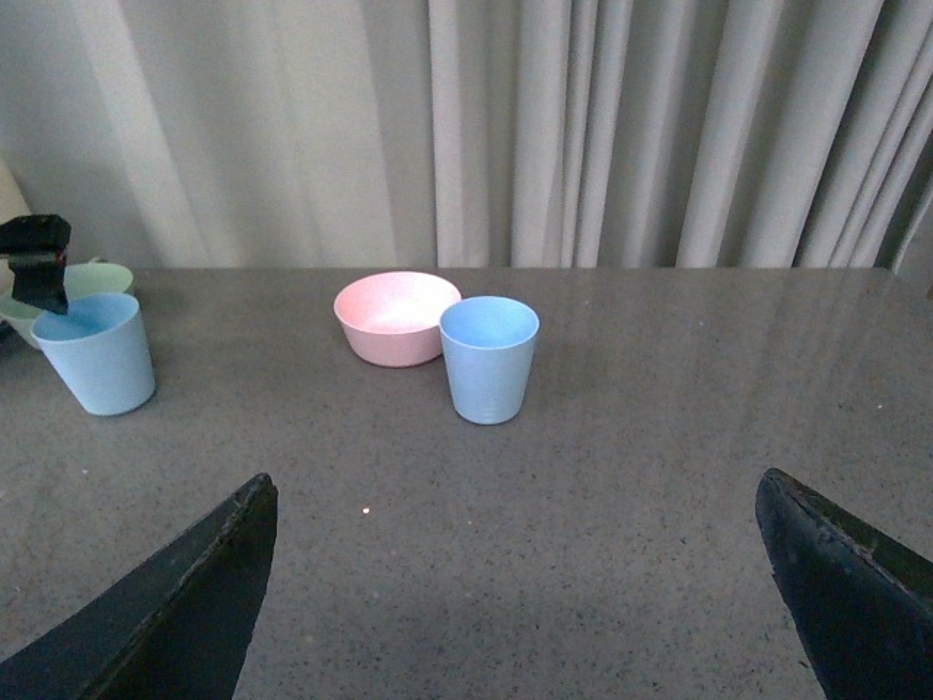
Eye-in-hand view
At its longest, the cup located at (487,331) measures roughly 10.3 centimeters.
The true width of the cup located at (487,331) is 6.5 centimeters.
